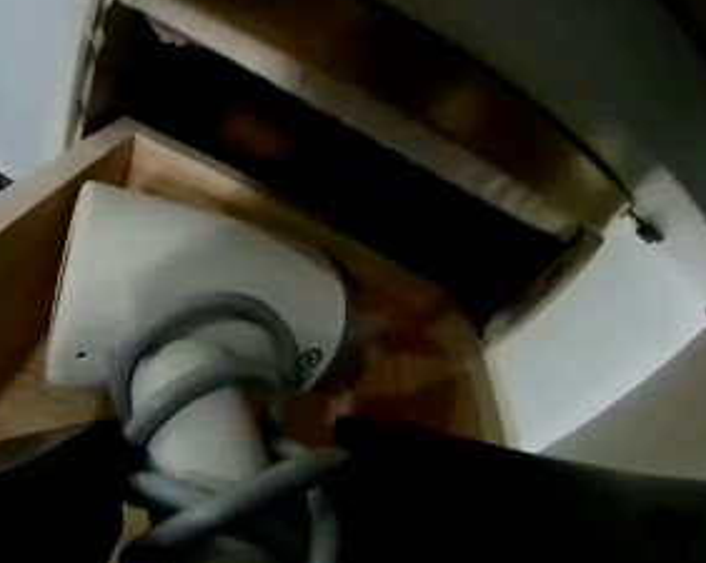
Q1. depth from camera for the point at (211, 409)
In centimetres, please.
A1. 9.0 cm.

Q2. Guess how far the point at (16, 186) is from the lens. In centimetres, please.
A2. 9.5 cm.

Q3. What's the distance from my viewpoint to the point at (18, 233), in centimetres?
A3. 9.4 cm.

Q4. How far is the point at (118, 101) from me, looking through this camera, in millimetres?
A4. 160 mm.

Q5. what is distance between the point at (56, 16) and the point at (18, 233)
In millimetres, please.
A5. 742 mm.

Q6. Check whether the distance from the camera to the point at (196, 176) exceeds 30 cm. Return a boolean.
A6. False

